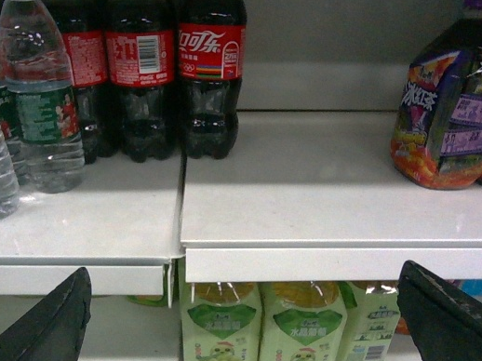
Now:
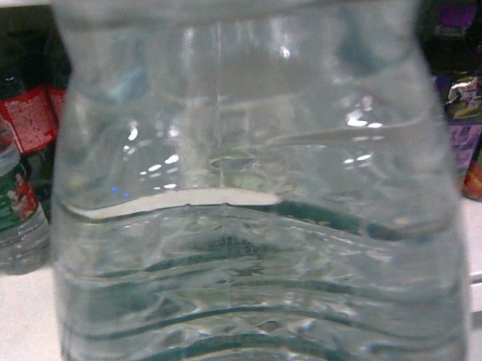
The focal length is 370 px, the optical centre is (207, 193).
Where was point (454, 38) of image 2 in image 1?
[481, 19]
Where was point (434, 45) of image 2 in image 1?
[460, 25]
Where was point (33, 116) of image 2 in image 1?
[89, 55]
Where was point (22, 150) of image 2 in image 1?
[74, 83]
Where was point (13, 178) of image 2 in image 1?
[63, 96]
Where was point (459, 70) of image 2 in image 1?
out of view
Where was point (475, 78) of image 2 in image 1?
out of view
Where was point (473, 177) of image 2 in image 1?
out of view
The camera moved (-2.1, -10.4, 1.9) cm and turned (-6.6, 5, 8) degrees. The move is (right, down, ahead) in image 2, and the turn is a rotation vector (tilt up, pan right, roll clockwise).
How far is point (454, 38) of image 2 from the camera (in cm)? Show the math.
In image 1: (481, 19)
Lens distortion: small
With the camera's turn undone = (481, 19) rotated by (6.6, -5, -8) degrees = (421, -60)
Shift in y = -60 - 38 = -98 px
Pixels from centre = -60 - 193 = -253 px
Depth = (focal length * move down - pixels from centre * move ahead) / shift = (370 * (-10.4) - (-253) * 1.9) / (-98) = (-3848 - (-480.7)) / (-98) = -3367.3 / (-98) = 34.4 cm
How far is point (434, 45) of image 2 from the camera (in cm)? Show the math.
In image 1: (460, 25)
Lens distortion: small
With the camera's turn undone = (460, 25) rotated by (6.6, -5, -8) degrees = (401, -51)
Shift in y = -51 - 45 = -96 px
Pixels from centre = -51 - 193 = -244 px
Depth = (focal length * move down - pixels from centre * move ahead) / shift = (370 * (-10.4) - (-244) * 1.9) / (-96) = (-3848 - (-463.6)) / (-96) = -3384.4 / (-96) = 35.3 cm
